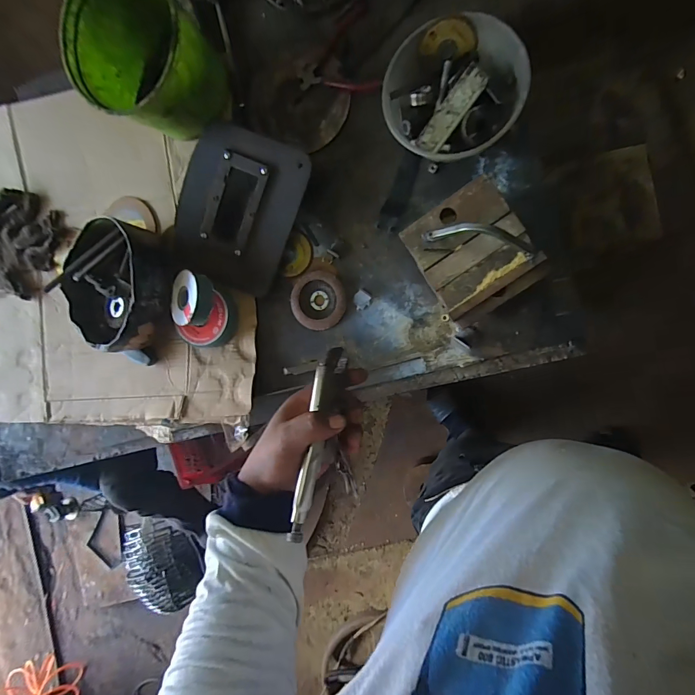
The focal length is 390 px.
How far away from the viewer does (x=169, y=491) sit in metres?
1.214

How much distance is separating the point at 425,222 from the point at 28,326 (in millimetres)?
725

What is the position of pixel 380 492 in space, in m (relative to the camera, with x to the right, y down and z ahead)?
(0.124, 0.514, 1.352)

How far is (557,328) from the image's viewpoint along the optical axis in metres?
0.490

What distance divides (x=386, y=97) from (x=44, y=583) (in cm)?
225.3

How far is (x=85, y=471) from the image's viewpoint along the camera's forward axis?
1.095m

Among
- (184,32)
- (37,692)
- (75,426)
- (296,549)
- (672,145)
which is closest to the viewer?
(296,549)

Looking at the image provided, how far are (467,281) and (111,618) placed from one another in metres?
1.959

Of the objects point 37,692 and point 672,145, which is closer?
point 672,145

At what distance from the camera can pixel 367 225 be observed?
0.568m

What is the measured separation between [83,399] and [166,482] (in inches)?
23.93

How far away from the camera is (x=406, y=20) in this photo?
555mm

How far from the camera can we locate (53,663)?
1640 mm

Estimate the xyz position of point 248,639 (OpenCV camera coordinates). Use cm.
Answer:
(-7.8, 23.5, 31.4)

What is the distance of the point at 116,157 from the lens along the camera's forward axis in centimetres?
67.2

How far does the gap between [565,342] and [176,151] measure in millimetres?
641

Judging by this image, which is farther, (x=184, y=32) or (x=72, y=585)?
(x=72, y=585)

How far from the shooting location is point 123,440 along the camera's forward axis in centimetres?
68.2

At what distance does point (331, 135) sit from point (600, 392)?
1.229 metres

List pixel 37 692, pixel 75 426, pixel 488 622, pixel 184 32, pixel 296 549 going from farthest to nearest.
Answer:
pixel 37 692, pixel 75 426, pixel 184 32, pixel 296 549, pixel 488 622

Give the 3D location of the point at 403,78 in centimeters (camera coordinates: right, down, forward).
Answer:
(7.4, -33.7, 48.8)

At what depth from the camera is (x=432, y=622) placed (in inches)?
7.67

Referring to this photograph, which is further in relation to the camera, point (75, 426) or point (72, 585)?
point (72, 585)
